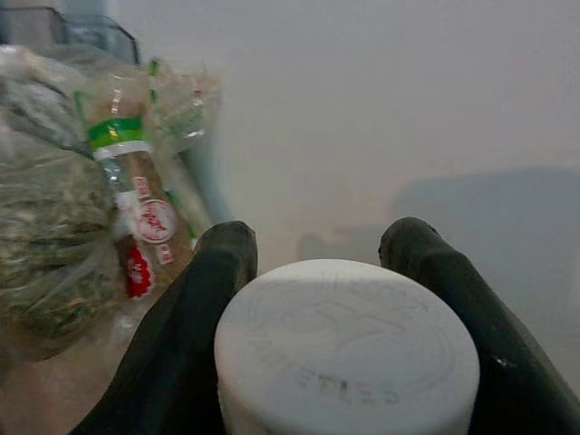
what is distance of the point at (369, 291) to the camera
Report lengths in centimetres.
That's 6.5 centimetres.
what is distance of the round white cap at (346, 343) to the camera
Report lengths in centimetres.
That's 5.7 centimetres.
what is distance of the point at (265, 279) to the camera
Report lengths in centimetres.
That's 6.8 centimetres.
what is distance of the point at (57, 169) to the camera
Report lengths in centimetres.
That's 14.4 centimetres.
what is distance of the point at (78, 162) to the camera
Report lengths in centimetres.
That's 15.0 centimetres.
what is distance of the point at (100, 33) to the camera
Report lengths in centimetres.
That's 19.4 centimetres.
